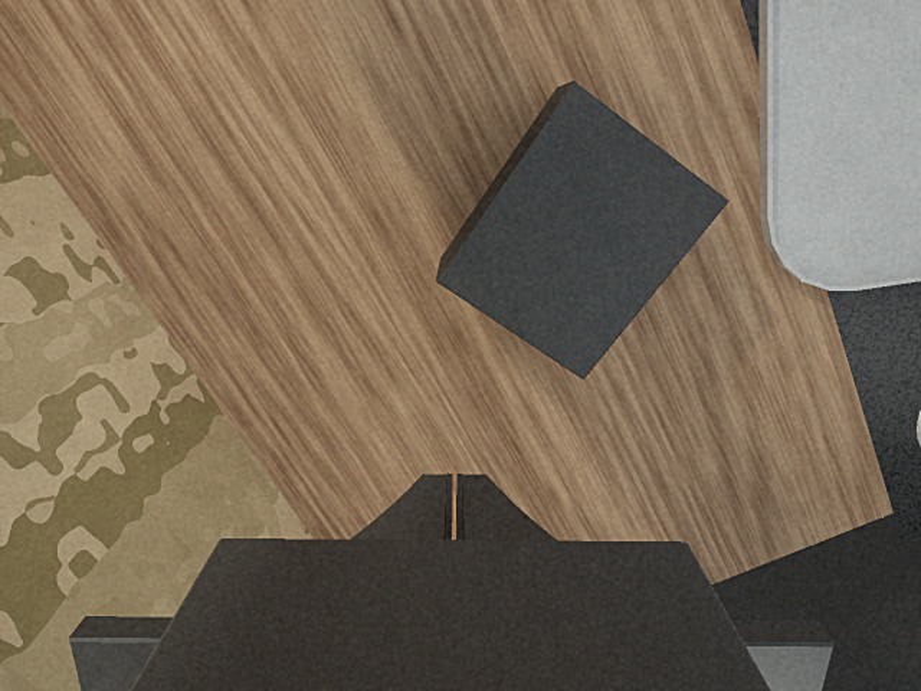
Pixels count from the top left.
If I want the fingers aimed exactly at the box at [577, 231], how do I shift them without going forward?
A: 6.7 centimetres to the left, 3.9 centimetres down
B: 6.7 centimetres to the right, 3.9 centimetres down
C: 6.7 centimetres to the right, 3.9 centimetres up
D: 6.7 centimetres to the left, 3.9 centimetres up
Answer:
C: 6.7 centimetres to the right, 3.9 centimetres up
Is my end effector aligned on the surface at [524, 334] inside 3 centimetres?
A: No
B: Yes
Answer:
A: No
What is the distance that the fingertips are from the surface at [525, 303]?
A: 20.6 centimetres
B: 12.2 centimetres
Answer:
A: 20.6 centimetres
